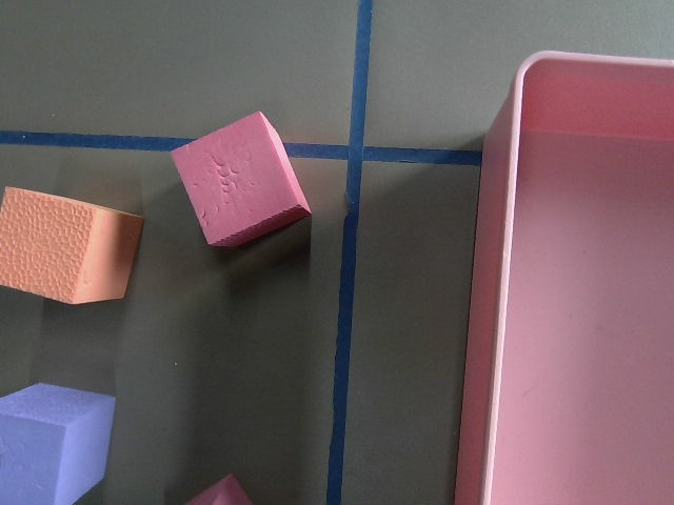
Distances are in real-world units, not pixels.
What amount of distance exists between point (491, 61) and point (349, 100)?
4.01 inches

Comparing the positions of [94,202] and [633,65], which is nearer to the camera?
[633,65]

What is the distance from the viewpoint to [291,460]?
1.126ft

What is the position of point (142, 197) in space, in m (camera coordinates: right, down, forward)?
(-0.142, -0.039, 0.353)

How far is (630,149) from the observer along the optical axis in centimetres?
32.9

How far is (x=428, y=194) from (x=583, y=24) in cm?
15.8

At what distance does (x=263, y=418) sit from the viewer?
34.5 centimetres

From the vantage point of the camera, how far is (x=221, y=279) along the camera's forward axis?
348 millimetres

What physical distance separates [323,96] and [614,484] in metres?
0.332

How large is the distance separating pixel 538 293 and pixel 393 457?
5.96 inches

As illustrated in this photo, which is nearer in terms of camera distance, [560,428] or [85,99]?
[560,428]

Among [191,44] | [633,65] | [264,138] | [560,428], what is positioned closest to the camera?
[633,65]

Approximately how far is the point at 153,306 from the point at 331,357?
0.437 feet

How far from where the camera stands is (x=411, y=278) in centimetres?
33.9

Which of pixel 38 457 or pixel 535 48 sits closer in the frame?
pixel 38 457

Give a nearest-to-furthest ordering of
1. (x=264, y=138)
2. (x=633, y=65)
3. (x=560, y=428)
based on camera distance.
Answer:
(x=633, y=65)
(x=264, y=138)
(x=560, y=428)

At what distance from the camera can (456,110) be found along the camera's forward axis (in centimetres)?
33.9

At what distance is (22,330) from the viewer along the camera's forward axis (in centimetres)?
35.7

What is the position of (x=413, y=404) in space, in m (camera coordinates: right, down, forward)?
(0.052, 0.107, 0.338)

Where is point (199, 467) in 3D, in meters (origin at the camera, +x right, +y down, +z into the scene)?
(-0.099, 0.155, 0.347)

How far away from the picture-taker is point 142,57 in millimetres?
354

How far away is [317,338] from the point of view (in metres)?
0.343

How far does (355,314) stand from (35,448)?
0.708 ft
